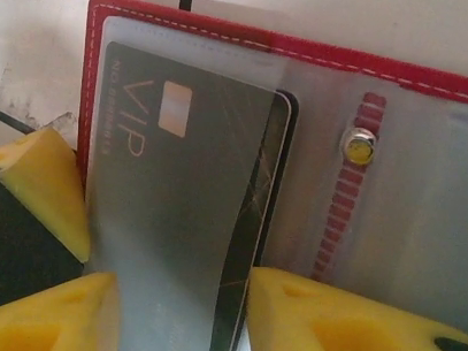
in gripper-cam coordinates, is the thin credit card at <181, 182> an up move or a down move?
Up
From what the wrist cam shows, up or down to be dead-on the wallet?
Up
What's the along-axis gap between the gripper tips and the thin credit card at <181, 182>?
Around 0.02 m
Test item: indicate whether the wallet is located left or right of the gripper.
Right
